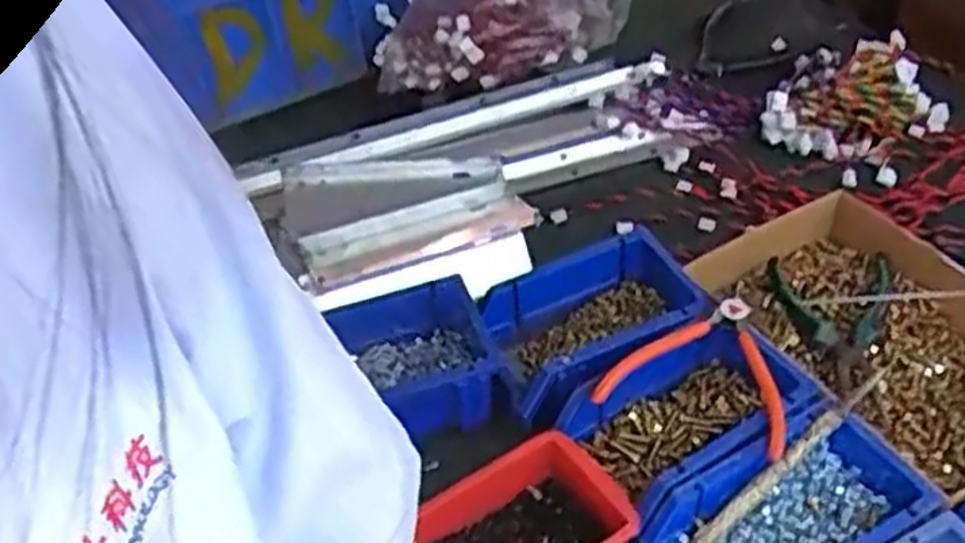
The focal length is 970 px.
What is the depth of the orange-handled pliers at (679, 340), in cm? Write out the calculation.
Edge pixels: (589, 396), (782, 398)
Actual span across the line of sight ≈ 13.2 cm
Span in the image = √((782 − 589)² + (398 − 396)²) = 193 px
Depth = focal length × actual span / span in the image = 970 × 13.2 / 193 = 66.3 cm
